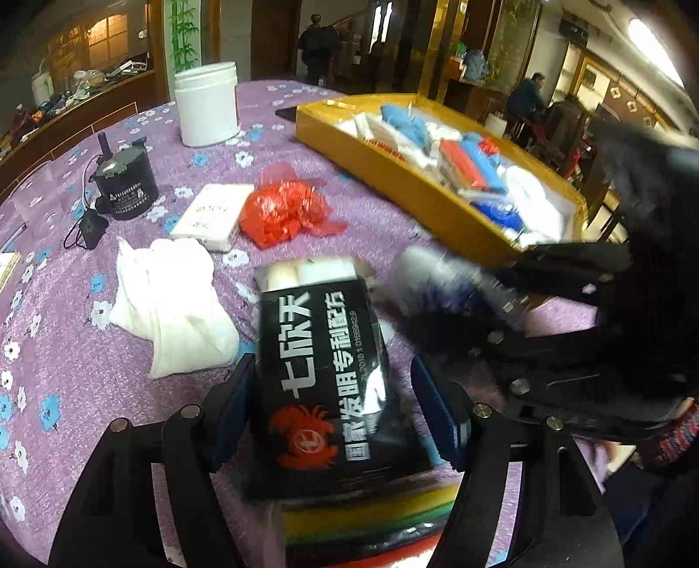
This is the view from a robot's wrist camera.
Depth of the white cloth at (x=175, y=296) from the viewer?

5.1 inches

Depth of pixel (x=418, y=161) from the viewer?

7.7 inches

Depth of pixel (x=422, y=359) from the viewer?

4.1 inches

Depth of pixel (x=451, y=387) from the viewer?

3.4 inches

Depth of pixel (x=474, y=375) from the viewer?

5.4 inches

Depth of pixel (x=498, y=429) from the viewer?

2.4 inches

